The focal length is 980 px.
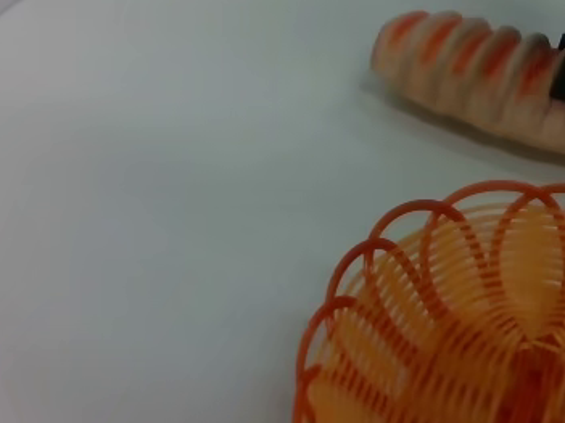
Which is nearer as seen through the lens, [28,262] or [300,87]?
[28,262]

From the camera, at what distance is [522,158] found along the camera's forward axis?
1.395ft

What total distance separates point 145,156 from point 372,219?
0.103 m

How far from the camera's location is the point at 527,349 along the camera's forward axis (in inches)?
12.50

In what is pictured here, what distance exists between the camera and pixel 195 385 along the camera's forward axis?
1.084ft

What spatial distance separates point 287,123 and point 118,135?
74mm

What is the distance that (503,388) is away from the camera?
1.004ft

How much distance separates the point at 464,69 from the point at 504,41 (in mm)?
25

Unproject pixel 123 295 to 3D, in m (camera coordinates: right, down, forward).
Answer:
(-0.058, 0.031, 0.363)

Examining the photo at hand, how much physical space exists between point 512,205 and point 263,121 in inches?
5.84

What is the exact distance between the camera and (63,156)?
1.397ft

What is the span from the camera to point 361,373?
295 millimetres

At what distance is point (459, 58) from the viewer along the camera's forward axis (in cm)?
41.2

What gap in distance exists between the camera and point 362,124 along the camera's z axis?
1.461ft

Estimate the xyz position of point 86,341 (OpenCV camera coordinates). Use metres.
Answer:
(-0.068, 0.046, 0.345)

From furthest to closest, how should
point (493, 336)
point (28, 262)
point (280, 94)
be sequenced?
1. point (280, 94)
2. point (28, 262)
3. point (493, 336)

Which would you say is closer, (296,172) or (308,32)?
(296,172)

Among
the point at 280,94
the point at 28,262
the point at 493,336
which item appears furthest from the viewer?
the point at 280,94

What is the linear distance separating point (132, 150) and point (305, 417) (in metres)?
0.198

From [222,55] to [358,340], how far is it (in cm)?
23.0

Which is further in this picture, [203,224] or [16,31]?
[16,31]

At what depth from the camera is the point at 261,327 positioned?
35.0cm

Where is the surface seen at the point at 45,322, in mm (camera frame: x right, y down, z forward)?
(-83, 39, 353)
